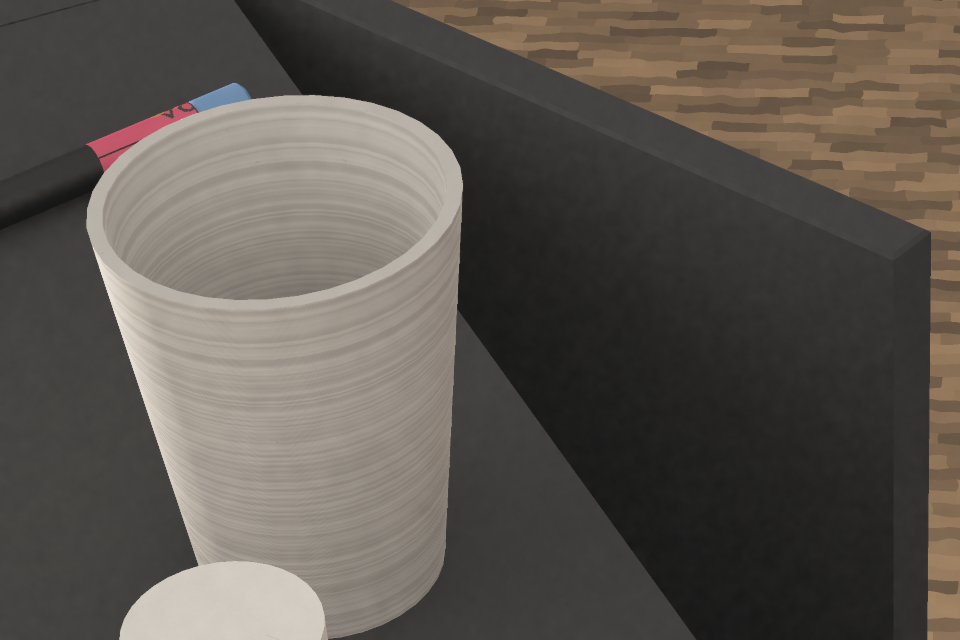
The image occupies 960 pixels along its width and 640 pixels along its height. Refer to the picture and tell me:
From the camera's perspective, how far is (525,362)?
0.851 meters

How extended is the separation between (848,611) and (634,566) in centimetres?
16.7

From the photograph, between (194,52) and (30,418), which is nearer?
(30,418)

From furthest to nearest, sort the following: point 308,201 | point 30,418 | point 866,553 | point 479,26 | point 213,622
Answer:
point 479,26
point 866,553
point 30,418
point 308,201
point 213,622

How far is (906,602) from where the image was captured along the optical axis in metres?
0.796

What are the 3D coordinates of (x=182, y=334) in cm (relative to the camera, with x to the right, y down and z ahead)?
(-5.4, 0.3, 58.9)

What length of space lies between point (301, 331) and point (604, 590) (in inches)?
3.91

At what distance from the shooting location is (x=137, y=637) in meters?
0.470

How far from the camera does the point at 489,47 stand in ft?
2.673

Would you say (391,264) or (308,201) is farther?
(308,201)

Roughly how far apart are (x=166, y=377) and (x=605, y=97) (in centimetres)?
22.0

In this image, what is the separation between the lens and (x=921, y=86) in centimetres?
322.4

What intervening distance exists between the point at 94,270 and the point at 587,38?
2618 mm

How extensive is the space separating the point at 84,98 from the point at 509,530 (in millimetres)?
206

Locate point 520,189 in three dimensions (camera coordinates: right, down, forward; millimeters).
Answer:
(10, -33, 816)

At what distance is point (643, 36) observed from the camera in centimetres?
334.0

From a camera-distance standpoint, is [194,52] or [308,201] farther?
[194,52]

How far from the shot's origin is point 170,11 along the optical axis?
0.841 meters

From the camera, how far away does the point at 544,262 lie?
82.4cm

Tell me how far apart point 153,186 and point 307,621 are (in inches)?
6.97

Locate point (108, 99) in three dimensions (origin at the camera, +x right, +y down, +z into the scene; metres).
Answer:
(-0.093, -0.055, 0.809)

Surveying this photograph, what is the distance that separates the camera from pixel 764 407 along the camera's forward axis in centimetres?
78.9

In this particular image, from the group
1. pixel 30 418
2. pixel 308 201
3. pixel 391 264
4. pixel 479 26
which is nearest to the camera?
pixel 391 264
